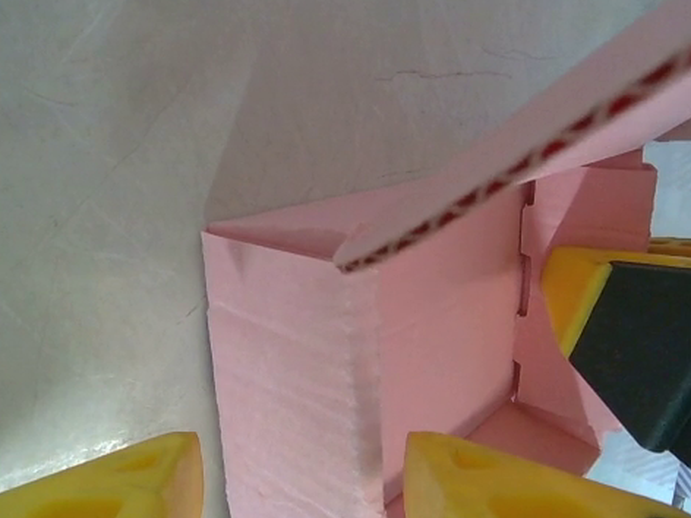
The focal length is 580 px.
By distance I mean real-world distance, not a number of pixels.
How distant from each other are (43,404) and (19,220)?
3.2 cm

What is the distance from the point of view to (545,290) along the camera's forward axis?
212 mm

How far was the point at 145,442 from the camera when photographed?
8.3 cm

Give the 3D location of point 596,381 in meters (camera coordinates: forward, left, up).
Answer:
(0.184, -0.077, -0.038)

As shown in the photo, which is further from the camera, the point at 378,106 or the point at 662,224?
the point at 662,224

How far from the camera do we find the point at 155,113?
10.1 centimetres

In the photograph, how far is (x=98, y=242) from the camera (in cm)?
9.7

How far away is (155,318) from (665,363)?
142 mm

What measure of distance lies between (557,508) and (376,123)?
0.337ft

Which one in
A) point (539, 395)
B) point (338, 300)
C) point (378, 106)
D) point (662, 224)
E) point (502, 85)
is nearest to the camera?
point (338, 300)

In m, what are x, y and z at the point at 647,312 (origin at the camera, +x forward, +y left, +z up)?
(0.171, -0.086, -0.015)

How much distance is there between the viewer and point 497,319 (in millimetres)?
221

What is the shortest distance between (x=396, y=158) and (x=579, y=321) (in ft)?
0.26

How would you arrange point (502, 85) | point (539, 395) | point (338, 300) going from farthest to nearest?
point (539, 395) > point (502, 85) > point (338, 300)

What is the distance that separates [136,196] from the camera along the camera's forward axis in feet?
0.33

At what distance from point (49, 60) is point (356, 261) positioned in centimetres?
5.7

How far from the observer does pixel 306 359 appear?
9.8 centimetres

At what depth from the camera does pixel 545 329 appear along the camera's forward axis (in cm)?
22.2

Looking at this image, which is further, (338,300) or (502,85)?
(502,85)

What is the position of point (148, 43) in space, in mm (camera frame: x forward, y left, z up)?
(98, 35, 38)

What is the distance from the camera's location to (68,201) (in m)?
0.09

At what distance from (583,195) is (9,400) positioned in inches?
7.25

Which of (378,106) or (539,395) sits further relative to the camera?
(539,395)
